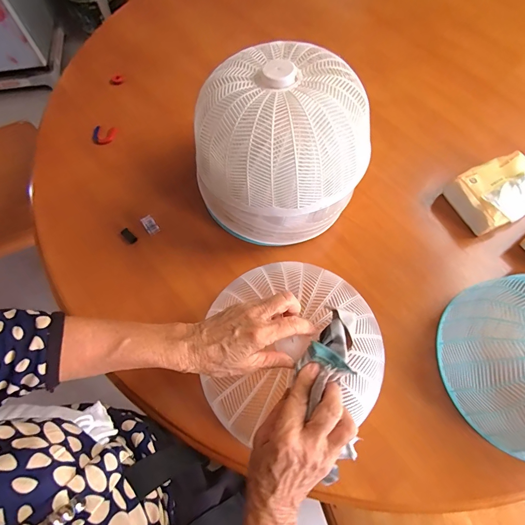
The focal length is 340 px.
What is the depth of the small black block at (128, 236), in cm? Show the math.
Edge pixels: (121, 230), (135, 243)
Physical span: about 3.0 cm
Span in the image = sqrt((135 - 121)^2 + (243 - 230)^2) = 19 px
Distance = focal length * physical span / span in the image = 340 * 3.0 / 19 = 53.7 cm
